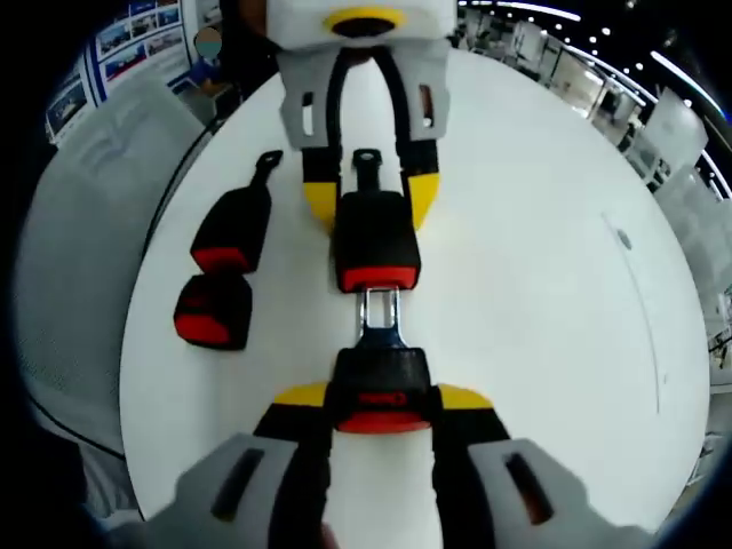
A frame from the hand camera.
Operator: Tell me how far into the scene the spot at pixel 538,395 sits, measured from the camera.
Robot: about 0.126 meters
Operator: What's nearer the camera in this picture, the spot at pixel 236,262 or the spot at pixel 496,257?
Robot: the spot at pixel 236,262
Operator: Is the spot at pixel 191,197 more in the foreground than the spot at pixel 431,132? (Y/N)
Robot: N
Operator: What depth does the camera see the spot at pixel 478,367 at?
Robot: about 0.137 meters
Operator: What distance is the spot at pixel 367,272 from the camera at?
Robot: about 0.137 meters
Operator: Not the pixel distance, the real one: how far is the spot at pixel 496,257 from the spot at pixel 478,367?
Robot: about 0.089 meters
